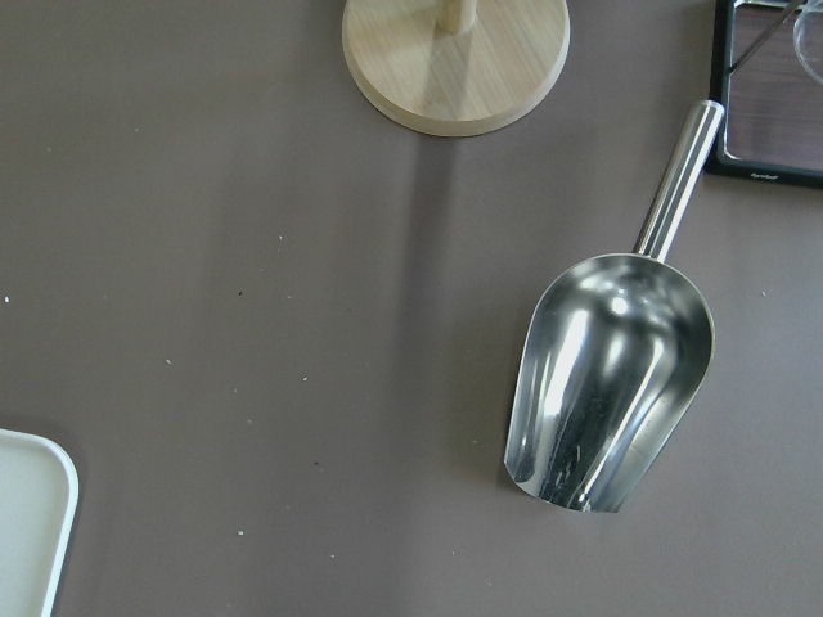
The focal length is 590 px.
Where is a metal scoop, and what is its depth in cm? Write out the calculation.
Pixel: (619, 347)
Opposite edges: (567, 270), (712, 343)
Size in the image = √((712 - 567)² + (343 - 270)²) = 162 px
Real size ≈ 8.6 cm
Distance = focal length · real size / size in the image = 590 · 8.6 / 162 = 31.3 cm
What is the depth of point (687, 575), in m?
0.338
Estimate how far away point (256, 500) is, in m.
0.352
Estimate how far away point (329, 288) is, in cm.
37.4
